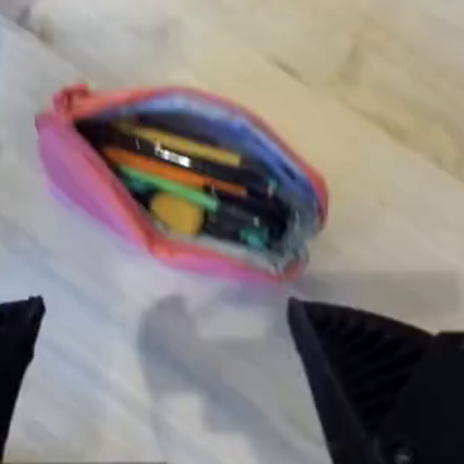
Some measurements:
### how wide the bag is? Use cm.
Roughly 10.9cm

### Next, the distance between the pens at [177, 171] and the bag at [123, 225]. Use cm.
Roughly 6.2cm

